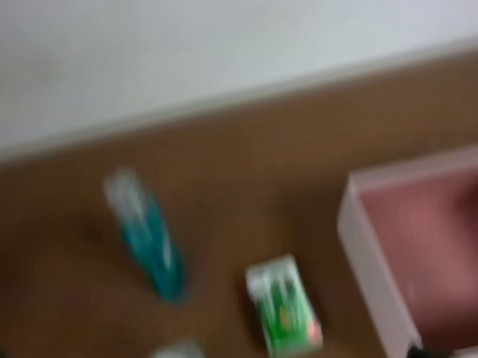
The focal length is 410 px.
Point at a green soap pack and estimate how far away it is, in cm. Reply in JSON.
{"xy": [290, 322], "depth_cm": 41.5}
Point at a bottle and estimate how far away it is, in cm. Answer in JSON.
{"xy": [131, 201], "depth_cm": 35.1}
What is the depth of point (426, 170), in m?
0.419
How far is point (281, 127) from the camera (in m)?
0.586
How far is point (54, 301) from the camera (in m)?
0.496
